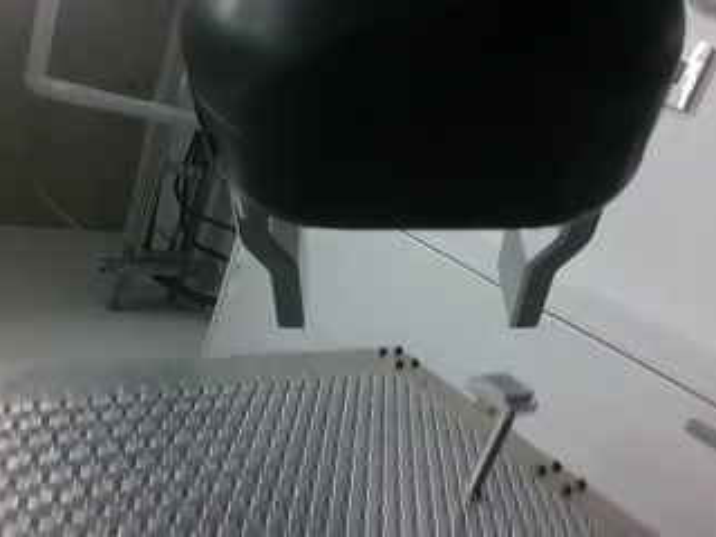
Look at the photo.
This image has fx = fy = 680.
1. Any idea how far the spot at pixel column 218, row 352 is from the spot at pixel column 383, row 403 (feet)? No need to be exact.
4
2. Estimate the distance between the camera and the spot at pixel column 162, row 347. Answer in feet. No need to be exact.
7
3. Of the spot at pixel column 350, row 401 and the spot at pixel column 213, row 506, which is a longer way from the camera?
spot at pixel column 350, row 401
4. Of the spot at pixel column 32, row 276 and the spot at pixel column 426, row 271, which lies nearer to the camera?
spot at pixel column 426, row 271
